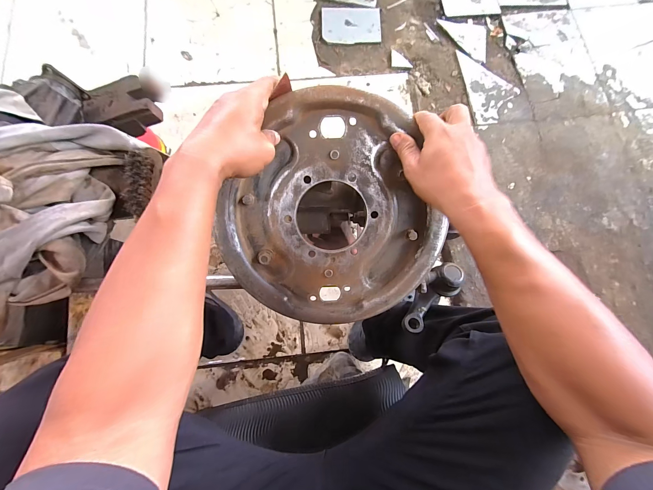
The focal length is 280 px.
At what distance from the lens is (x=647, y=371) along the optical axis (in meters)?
0.200

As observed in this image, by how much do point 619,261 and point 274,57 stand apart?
3.721 feet

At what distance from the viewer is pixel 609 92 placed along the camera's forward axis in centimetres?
84.0

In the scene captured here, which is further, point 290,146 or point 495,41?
point 495,41

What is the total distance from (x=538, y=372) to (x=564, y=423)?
0.046 meters

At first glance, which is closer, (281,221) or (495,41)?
(281,221)

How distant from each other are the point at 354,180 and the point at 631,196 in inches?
37.11

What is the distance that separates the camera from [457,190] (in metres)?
0.260

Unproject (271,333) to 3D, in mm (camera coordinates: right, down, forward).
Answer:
(-141, 226, 706)

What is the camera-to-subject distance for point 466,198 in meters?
0.255

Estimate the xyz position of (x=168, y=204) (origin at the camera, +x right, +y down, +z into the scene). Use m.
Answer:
(-0.128, -0.033, 0.224)

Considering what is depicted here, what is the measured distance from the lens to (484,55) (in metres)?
0.842

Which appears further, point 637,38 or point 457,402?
point 637,38

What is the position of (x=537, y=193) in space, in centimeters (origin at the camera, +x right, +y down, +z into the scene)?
(59.7, -14.7, 78.3)

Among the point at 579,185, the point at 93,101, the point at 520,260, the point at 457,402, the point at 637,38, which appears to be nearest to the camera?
the point at 520,260

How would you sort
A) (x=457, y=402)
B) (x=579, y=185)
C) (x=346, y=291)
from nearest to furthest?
(x=457, y=402) < (x=346, y=291) < (x=579, y=185)

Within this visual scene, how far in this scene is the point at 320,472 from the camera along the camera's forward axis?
319mm

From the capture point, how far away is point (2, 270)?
326mm

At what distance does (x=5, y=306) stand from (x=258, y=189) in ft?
1.139

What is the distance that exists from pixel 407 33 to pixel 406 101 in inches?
9.20

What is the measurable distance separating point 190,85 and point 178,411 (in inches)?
34.81

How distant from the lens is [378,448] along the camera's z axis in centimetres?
32.6

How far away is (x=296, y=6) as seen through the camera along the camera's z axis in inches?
33.92
